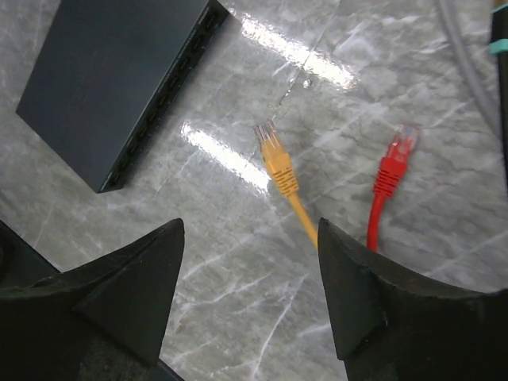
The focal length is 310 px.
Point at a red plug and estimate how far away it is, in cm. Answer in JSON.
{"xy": [394, 167], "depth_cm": 17.7}
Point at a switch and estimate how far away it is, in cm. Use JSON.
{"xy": [119, 87], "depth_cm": 21.1}
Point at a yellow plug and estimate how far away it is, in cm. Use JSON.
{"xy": [276, 159], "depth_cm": 17.5}
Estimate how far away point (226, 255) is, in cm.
23.2
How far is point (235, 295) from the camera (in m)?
0.235
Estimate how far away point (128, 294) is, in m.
0.088
